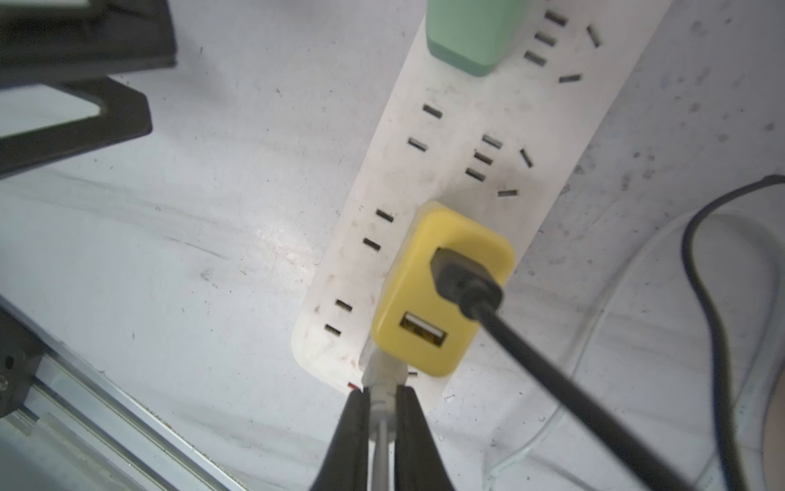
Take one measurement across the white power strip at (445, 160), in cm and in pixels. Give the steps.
Physical size ≈ 8.8 cm
Edge pixels: (380, 122), (544, 218)
Size in pixels = √((544 - 380)² + (218 - 122)²) = 190 px
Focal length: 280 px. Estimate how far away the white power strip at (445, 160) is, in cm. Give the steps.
Distance from the camera = focal length × physical size / size in pixels = 280 × 8.8 / 190 = 13.0 cm
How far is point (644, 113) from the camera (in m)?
0.12
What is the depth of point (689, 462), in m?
0.14
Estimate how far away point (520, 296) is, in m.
0.14
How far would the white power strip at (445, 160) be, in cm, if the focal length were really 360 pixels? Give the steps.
Distance from the camera = focal length × physical size / size in pixels = 360 × 8.8 / 190 = 16.7 cm
